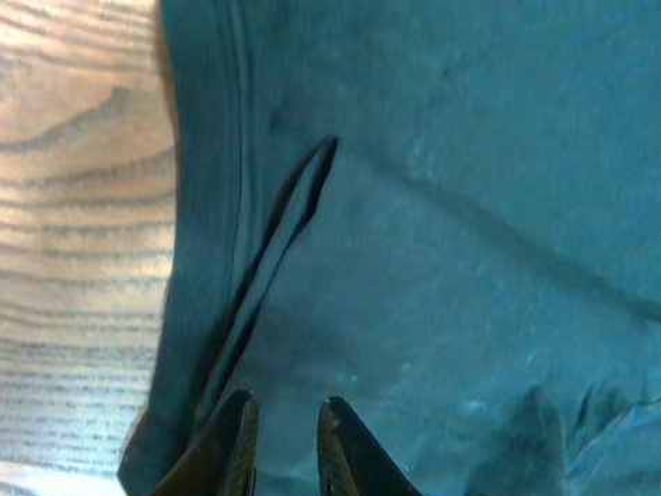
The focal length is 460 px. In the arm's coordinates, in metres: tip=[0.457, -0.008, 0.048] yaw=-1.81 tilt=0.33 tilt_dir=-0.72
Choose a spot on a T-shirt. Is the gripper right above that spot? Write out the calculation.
T-shirt: pixel (455, 245)
Where the gripper would land: (261, 329)
Error right in the picture ≈ 0.065 m
Error up in the picture ≈ 0.027 m
Picture right, in the arm's axes = (cos(yaw), sin(yaw)) = (cos(-1.81), sin(-1.81)) = (-0.237, -0.972)
Picture up, in the arm's axes = (-sin(yaw), cos(yaw)) = (0.972, -0.237)
Move = error right × picture right + error up × picture up = 0.065 × (-0.237, -0.972) + 0.027 × (0.972, -0.237) = (0.011, -0.070) m
Target = tip + move = (0.457, -0.008) + (0.011, -0.070) = (0.468, -0.078) m
Distance to move = √(0.011² + (-0.070)²) = 0.071 m
Lined up (within 0.02 m)? 0.071 ≥ 0.02, so no
